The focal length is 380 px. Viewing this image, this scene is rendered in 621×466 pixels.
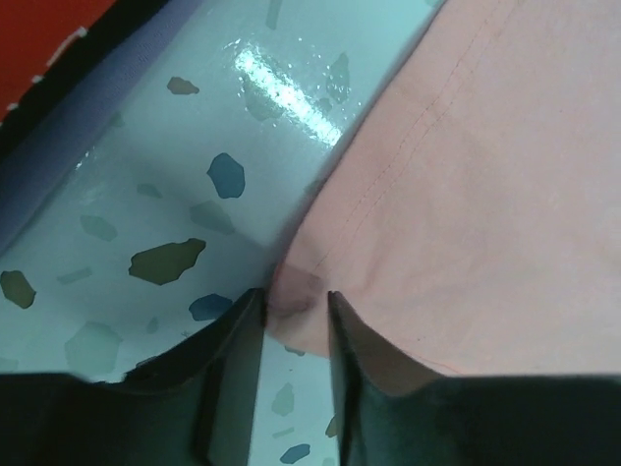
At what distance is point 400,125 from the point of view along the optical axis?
144 millimetres

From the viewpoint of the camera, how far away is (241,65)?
0.119 metres

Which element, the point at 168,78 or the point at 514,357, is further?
the point at 514,357

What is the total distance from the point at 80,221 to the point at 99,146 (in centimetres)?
2.5

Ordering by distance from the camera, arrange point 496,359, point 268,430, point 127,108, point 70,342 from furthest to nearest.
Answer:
1. point 496,359
2. point 268,430
3. point 70,342
4. point 127,108

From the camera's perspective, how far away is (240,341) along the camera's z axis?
94 mm

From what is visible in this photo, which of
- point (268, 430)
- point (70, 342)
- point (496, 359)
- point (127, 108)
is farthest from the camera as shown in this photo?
point (496, 359)

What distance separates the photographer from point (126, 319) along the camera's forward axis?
137 millimetres

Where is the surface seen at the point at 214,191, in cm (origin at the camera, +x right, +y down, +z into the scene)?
(-3.3, -1.4, 13.1)

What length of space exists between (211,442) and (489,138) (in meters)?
0.152

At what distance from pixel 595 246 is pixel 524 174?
0.262ft

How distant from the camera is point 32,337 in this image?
12.9 cm

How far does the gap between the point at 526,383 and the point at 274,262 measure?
12.0 centimetres

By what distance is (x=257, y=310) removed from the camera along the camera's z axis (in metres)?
0.123

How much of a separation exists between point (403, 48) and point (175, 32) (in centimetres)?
7.6

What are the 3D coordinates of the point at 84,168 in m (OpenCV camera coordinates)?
(-0.068, -0.019, 0.116)

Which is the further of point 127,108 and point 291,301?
point 291,301

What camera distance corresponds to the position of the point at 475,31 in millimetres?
140

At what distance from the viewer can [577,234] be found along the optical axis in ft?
0.659

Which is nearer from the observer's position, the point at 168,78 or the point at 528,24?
the point at 168,78

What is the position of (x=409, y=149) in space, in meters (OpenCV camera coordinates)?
(0.038, -0.032, 0.149)

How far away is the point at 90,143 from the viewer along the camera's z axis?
11.4 centimetres

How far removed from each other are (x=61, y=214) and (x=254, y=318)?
0.223 ft
